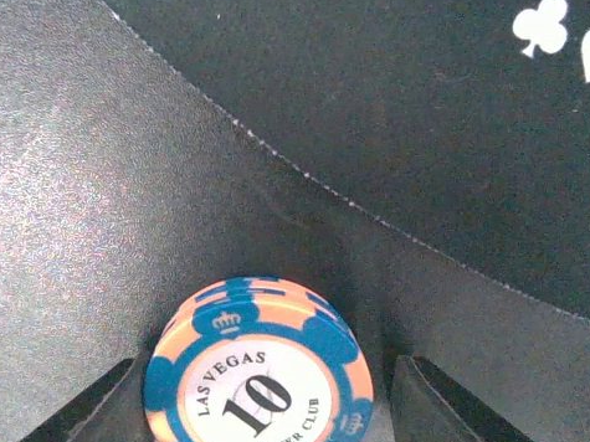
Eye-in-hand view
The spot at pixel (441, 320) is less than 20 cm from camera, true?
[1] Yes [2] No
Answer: [1]
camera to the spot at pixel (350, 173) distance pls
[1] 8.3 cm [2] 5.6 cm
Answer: [1]
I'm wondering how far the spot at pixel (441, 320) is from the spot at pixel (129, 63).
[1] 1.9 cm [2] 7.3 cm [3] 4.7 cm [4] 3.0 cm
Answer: [2]
